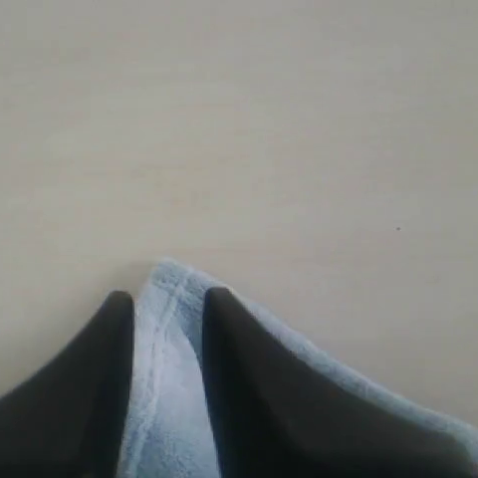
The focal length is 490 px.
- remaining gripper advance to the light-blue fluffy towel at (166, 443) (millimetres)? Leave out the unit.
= 98
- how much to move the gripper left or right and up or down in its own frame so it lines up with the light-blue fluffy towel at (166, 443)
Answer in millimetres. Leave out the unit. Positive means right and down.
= -3, 129
